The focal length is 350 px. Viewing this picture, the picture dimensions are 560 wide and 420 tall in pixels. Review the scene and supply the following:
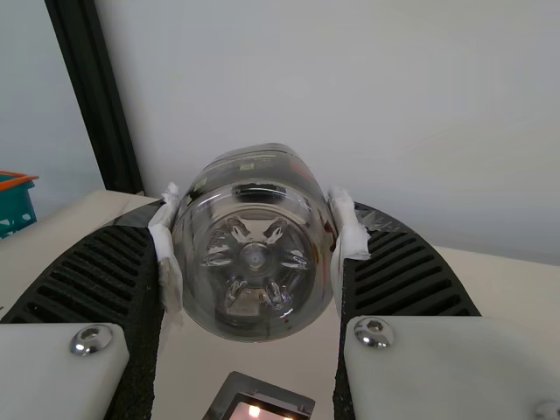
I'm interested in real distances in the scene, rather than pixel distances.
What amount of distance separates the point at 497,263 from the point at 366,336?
304 millimetres

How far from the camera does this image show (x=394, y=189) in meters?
0.377

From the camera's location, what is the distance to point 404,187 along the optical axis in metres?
0.373

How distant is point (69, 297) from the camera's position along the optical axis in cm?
7.6

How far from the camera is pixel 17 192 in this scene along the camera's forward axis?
0.449 meters

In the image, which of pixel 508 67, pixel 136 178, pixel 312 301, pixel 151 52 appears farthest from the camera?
pixel 136 178

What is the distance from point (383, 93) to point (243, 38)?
0.536ft

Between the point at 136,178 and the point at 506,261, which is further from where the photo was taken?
the point at 136,178

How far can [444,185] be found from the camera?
0.356m

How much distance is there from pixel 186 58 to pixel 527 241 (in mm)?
427

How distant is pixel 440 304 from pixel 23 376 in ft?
0.261

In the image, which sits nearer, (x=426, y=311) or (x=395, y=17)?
(x=426, y=311)

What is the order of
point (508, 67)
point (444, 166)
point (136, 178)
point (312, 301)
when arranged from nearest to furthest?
1. point (312, 301)
2. point (508, 67)
3. point (444, 166)
4. point (136, 178)

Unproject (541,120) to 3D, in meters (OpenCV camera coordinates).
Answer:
(0.232, -0.080, 0.302)

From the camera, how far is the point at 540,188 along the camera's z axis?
0.324 meters

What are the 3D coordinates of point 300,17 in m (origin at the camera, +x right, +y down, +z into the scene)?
(0.020, -0.193, 0.344)

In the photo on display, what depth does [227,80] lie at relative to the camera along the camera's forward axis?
402 millimetres

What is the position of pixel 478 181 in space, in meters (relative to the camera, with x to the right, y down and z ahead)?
(0.198, -0.028, 0.342)

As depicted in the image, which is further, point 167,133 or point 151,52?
point 167,133

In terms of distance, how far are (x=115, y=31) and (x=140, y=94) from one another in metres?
0.081

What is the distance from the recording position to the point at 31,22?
475 mm

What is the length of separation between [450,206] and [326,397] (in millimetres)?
244

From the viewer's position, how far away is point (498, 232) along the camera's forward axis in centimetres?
35.1
